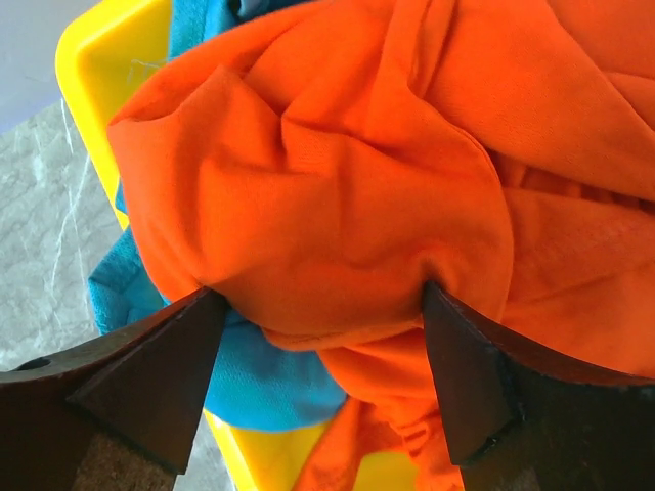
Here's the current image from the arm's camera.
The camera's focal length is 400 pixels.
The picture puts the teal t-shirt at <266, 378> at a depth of 0.151 m.
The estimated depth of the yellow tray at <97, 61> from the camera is 0.157 m.
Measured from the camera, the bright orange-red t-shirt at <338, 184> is 0.126 m away.
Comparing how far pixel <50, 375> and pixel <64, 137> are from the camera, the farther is pixel <64, 137>.
